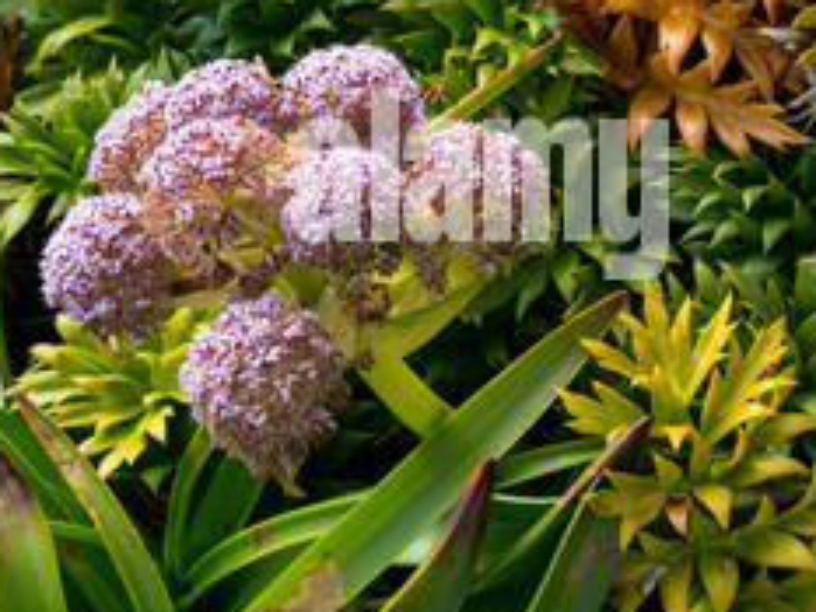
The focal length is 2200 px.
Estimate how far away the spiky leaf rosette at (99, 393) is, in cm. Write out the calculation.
Opposite edges: (19, 392), (180, 392)
True span ≈ 6.7 cm
Apparent span = 180 − 19 = 161 px
Distance from the camera = focal length × true span ÷ apparent span = 2200 × 6.7 ÷ 161 = 91.6 cm
